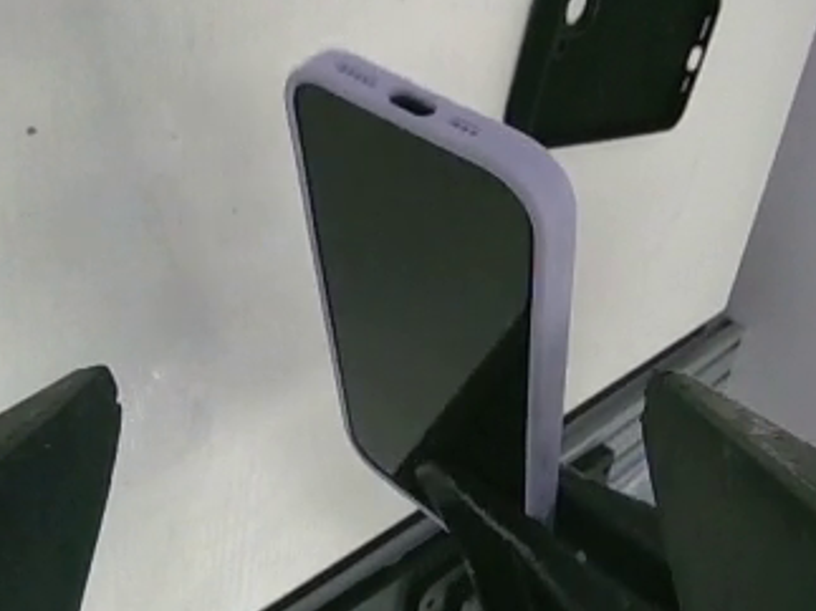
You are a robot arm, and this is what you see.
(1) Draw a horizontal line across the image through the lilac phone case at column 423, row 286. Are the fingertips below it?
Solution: yes
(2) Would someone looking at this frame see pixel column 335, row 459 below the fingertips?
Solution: yes
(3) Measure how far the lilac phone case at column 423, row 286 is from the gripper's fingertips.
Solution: ~7.3 centimetres
